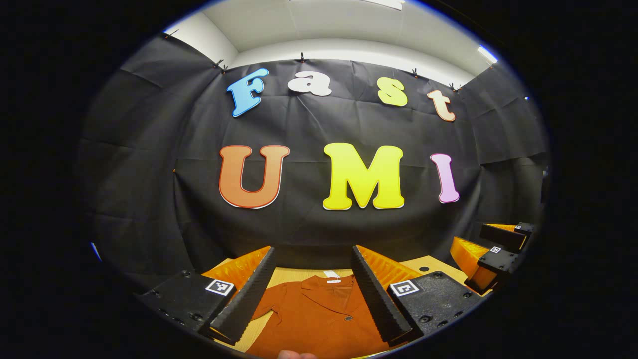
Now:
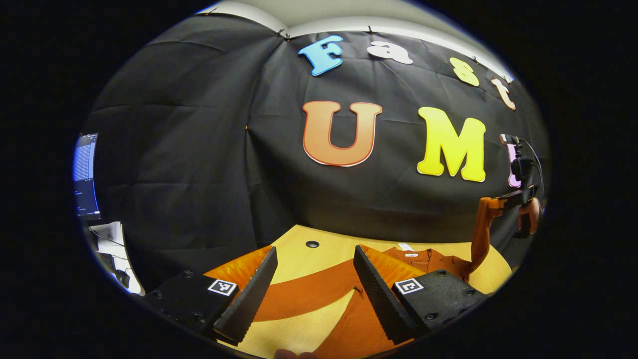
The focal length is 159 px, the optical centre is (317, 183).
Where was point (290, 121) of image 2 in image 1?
[209, 166]
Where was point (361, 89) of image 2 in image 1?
[273, 130]
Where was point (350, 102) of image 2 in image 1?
[261, 145]
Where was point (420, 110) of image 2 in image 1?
[326, 148]
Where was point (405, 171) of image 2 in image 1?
[312, 209]
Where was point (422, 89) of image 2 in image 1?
[333, 123]
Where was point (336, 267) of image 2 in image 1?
hidden
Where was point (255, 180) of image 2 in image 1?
[185, 219]
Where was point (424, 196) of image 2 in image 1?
[334, 230]
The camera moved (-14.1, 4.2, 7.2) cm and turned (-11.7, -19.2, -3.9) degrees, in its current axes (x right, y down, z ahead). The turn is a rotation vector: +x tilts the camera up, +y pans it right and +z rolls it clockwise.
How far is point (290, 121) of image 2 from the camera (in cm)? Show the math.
In image 1: (209, 166)
Lens distortion: too large to triangulate
Depth by eye ≈ 61.3 cm
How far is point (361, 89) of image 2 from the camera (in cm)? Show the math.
In image 1: (273, 130)
Lens distortion: too large to triangulate
Depth by eye ≈ 52.5 cm
